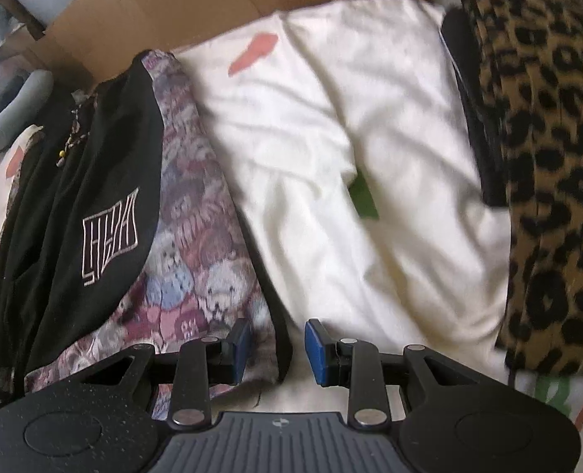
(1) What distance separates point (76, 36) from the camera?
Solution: Looks like 43.8 centimetres.
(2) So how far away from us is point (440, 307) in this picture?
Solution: Depth: 13.2 centimetres.
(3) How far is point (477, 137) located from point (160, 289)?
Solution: It's about 21.9 centimetres.
